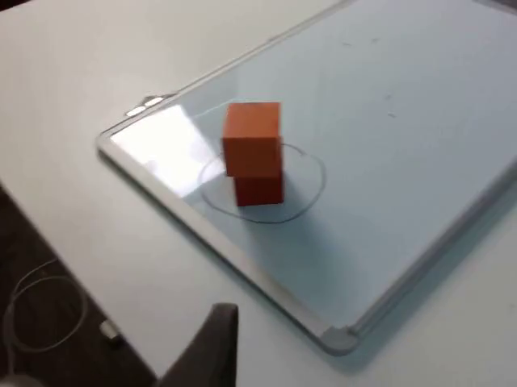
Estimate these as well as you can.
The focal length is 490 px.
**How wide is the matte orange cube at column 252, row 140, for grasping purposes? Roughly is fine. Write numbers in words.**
Two inches

